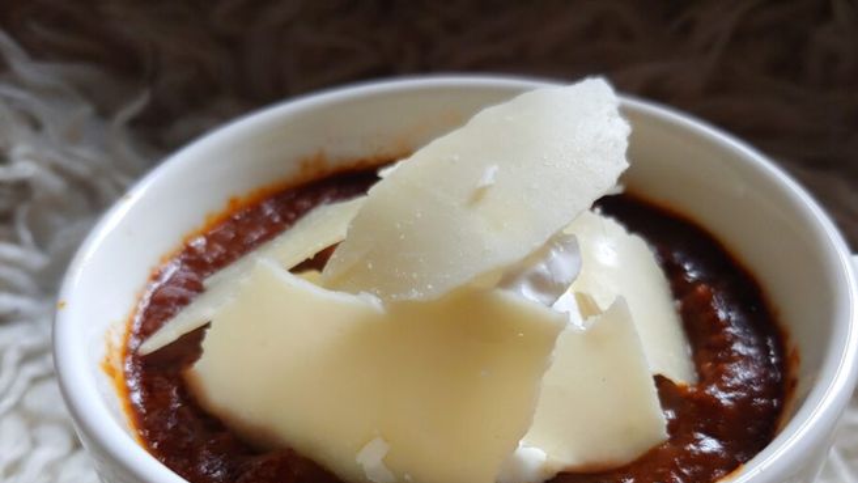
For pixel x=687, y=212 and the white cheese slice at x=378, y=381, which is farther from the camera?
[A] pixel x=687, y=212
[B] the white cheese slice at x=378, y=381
A
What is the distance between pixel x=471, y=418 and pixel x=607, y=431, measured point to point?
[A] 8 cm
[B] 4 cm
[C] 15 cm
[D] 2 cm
D
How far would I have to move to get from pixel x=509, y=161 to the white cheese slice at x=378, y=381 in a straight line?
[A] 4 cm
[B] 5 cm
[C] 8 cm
A
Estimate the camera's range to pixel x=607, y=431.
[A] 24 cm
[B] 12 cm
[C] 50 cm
A
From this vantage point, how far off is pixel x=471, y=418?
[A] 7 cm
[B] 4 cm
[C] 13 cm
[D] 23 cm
D
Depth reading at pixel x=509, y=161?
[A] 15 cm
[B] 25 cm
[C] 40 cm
B
